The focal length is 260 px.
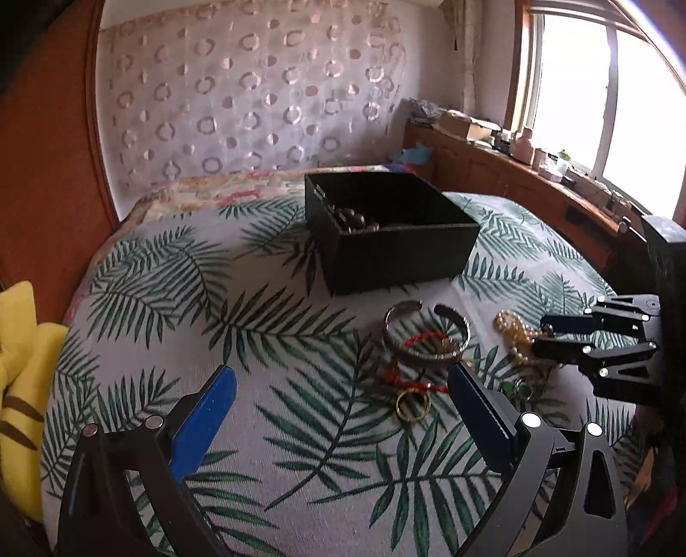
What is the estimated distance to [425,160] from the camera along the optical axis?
5.573 feet

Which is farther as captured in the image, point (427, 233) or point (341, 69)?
point (341, 69)

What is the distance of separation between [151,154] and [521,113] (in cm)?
275.8

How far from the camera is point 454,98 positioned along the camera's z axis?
1592mm

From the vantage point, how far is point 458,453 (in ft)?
0.388

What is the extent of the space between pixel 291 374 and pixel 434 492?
0.108 m

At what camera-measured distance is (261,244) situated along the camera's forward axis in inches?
9.93

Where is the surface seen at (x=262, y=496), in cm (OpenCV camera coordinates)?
(-4.0, 10.2, 9.7)

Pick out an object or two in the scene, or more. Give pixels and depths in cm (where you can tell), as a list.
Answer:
- black box [403,257]: 19.5 cm
- gold ring [413,406]
- red cord bracelet [412,377]
- silver cuff bangle [425,334]

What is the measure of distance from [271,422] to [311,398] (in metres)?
0.027

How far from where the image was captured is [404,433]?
0.128 metres

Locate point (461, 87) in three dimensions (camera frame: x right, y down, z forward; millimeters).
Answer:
(942, -1626, 1470)

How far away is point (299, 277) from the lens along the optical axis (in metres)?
0.218

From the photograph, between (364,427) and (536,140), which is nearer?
(364,427)

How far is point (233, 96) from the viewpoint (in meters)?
1.354

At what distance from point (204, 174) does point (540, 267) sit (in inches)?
82.32

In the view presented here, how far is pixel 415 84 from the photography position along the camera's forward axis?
1.641 m

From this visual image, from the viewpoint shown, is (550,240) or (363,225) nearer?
(363,225)
